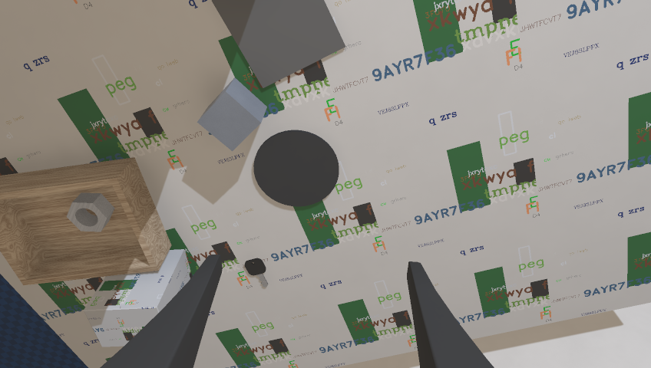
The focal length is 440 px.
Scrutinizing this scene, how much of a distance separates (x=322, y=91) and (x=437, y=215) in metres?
0.196

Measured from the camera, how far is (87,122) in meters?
0.447

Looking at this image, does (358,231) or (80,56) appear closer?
(80,56)

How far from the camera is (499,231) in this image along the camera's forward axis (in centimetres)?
50.9

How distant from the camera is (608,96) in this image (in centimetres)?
42.4

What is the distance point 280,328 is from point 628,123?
1.559 ft

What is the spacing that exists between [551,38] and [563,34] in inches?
0.43

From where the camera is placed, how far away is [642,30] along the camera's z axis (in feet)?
1.289

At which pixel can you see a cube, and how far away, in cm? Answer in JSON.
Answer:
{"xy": [232, 115], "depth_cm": 39.6}

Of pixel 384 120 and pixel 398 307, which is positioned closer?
pixel 384 120

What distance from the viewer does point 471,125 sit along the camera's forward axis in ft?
1.450

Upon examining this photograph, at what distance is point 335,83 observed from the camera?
423 mm

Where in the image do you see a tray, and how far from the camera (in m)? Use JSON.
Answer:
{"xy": [60, 243], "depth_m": 0.525}

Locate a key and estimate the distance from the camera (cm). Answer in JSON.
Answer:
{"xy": [256, 269], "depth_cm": 54.0}

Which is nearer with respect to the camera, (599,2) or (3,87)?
(599,2)

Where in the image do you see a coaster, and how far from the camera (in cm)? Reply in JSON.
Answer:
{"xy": [296, 168], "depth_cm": 46.6}

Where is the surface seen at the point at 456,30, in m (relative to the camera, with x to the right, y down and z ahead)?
(0.119, -0.140, 0.396)

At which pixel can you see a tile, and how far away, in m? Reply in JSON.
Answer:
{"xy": [280, 34], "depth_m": 0.398}

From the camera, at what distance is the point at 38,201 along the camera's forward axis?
49.4 cm

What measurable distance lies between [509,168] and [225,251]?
34.0cm

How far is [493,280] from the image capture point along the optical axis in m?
0.547

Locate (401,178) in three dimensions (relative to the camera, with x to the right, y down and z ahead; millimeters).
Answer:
(83, -6, 474)

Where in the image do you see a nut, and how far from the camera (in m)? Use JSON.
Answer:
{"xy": [87, 218], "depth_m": 0.494}
